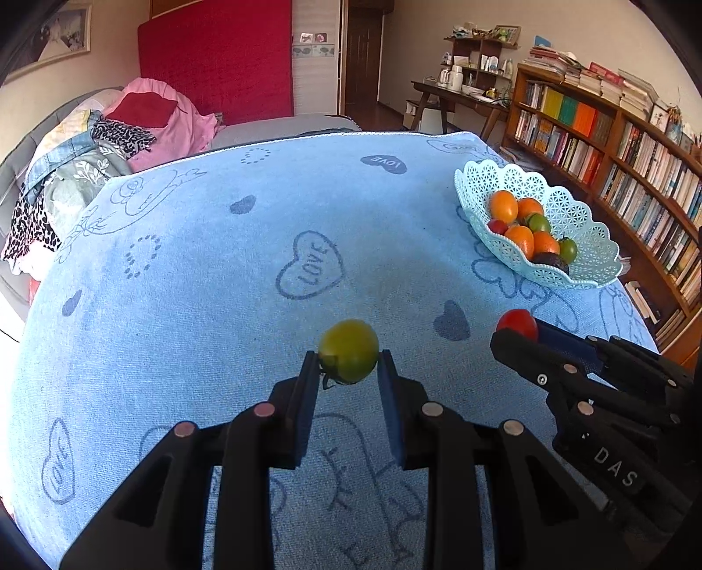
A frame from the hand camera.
[INFO] nearer item, the spot at pixel (320, 455) vs the spot at pixel (368, 280): the spot at pixel (320, 455)
[INFO] the spot at pixel (381, 274) depth: 9.0 inches
[INFO] farther target (the spot at pixel (399, 73), the spot at pixel (268, 105)): the spot at pixel (399, 73)
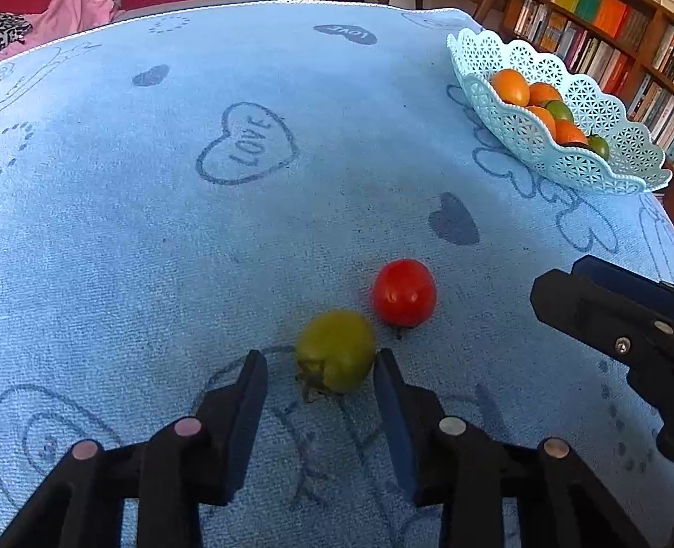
[INFO] nearer item, the spot at pixel (574, 170) vs the spot at pixel (65, 328): the spot at pixel (65, 328)
[INFO] the spot at pixel (79, 100) depth: 7.7 inches
[INFO] farther target (the spot at pixel (77, 356), the spot at pixel (370, 207)): the spot at pixel (370, 207)
